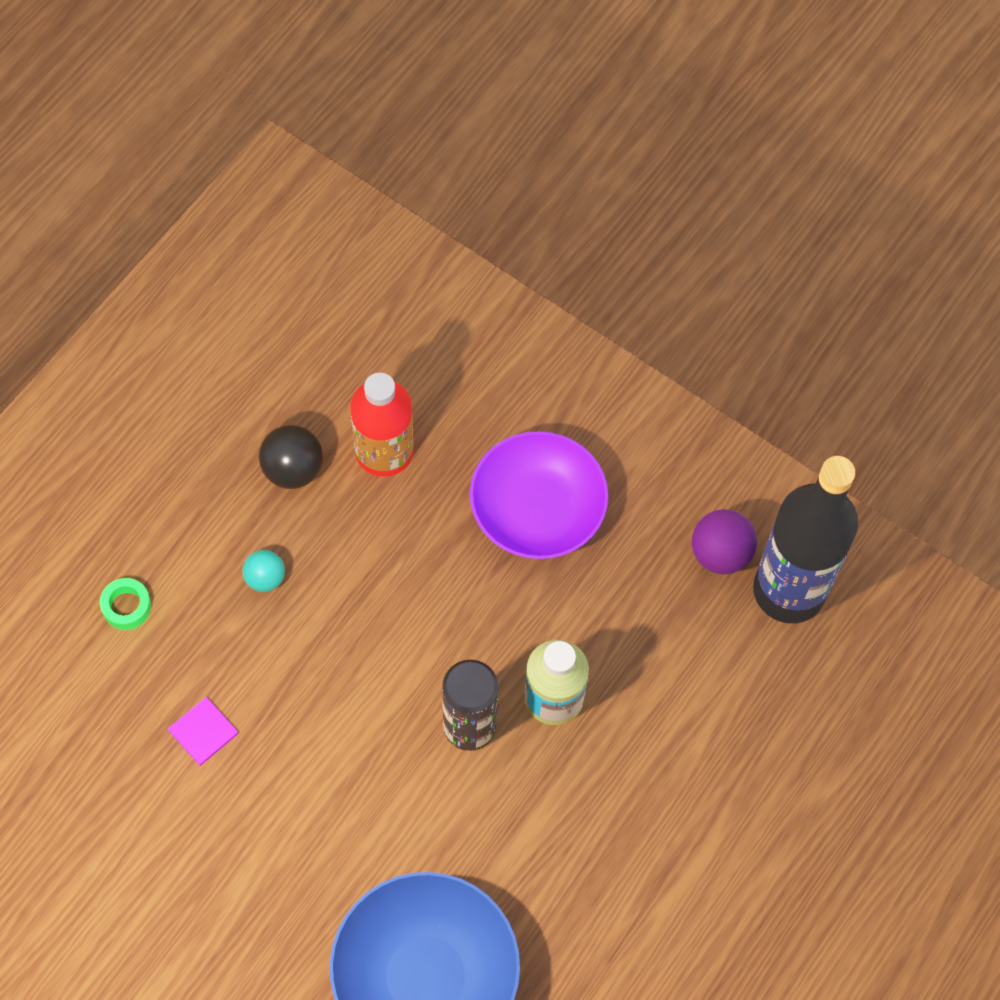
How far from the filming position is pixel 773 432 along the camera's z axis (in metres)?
3.040

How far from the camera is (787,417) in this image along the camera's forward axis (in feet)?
10.005

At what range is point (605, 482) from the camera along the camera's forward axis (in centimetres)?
219.2

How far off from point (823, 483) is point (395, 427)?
45.5 centimetres

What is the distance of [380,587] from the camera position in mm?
2178

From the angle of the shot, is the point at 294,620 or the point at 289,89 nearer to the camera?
the point at 294,620

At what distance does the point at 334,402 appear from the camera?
225.9cm

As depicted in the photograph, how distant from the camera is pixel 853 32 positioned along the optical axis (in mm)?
3312

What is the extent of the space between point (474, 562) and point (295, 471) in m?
0.207

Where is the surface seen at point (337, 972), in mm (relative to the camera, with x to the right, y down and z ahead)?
(-152, 441, 1979)

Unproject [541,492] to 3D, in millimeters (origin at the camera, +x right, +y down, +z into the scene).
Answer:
(43, -8, 2218)

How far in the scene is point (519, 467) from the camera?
222.4 cm

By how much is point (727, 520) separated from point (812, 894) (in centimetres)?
37.9

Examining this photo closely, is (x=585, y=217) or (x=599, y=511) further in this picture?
(x=585, y=217)

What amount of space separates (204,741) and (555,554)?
39.9cm

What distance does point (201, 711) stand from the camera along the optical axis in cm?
211.6

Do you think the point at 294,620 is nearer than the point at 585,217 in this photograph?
Yes
